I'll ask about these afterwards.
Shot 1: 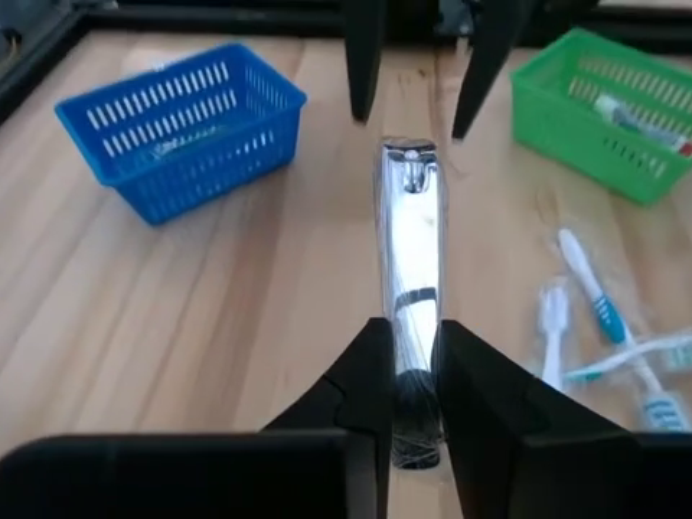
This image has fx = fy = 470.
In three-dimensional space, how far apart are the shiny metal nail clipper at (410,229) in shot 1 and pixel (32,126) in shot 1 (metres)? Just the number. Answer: 0.449
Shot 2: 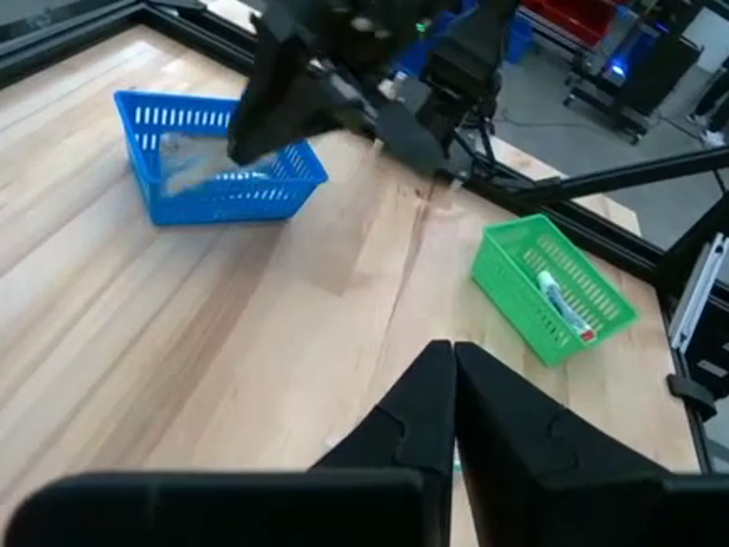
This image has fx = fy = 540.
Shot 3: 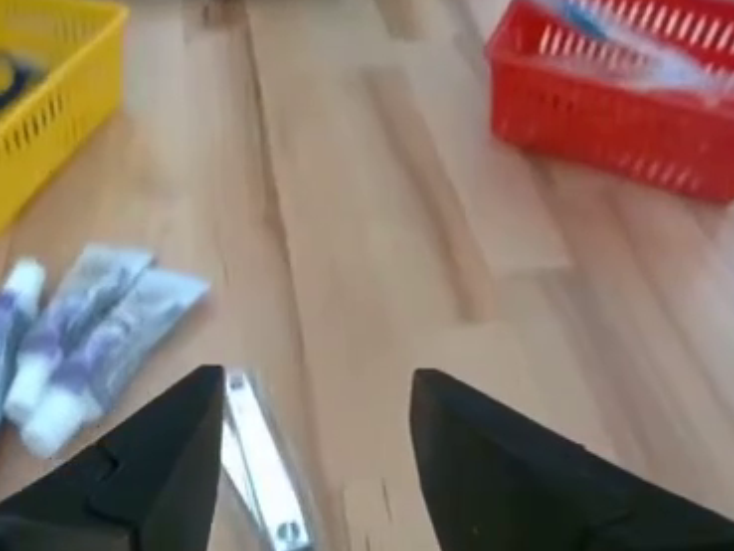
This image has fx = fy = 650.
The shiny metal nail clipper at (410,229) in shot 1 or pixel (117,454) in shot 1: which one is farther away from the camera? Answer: shiny metal nail clipper at (410,229) in shot 1
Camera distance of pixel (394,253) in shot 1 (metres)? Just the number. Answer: 0.113
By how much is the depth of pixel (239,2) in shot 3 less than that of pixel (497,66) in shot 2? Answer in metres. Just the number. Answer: 0.097
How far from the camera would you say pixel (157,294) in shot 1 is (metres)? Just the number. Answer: 0.312
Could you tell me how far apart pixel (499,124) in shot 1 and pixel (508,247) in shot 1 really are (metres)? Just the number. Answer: 0.146
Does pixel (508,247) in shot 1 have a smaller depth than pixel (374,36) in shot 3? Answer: yes
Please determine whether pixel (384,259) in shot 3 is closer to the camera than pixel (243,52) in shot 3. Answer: yes
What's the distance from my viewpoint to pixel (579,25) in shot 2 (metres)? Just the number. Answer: 3.890
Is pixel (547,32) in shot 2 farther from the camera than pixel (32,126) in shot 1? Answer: yes
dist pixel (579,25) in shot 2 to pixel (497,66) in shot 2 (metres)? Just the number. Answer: 3.979
